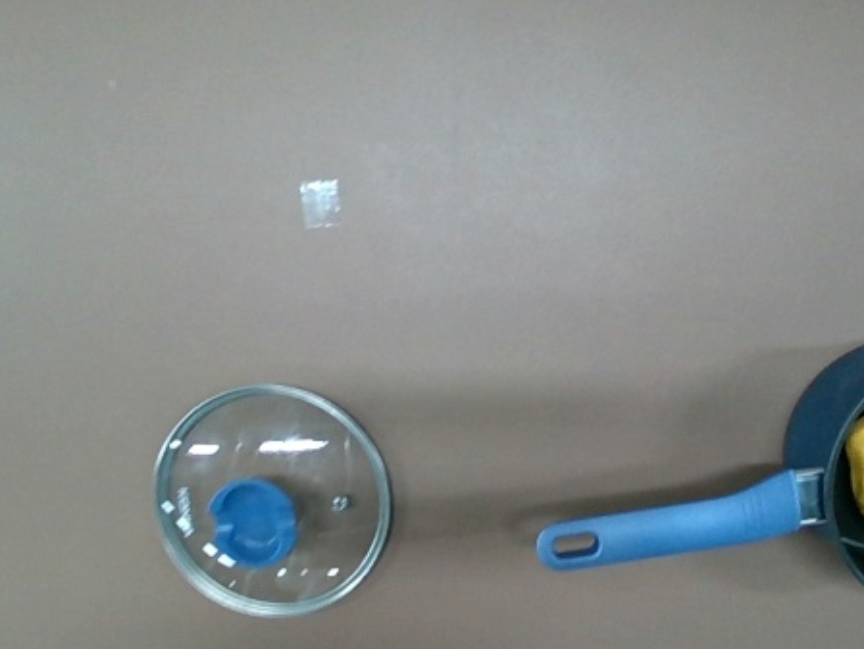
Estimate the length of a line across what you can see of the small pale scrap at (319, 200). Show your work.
Actual span ≈ 3.2 cm
Edges: (319, 180), (319, 228)
Span in the image = 228 - 180 = 48 px
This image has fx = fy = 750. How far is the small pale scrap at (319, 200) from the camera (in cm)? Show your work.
Depth = focal length · actual span / span in the image = 750 · 3.2 / 48 = 50.0 cm
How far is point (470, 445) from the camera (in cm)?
52.5
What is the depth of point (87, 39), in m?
0.489
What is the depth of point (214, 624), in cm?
55.8
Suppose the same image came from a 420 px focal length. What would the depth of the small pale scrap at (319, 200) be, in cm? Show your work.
Depth = focal length · actual span / span in the image = 420 · 3.2 / 48 = 28.0 cm
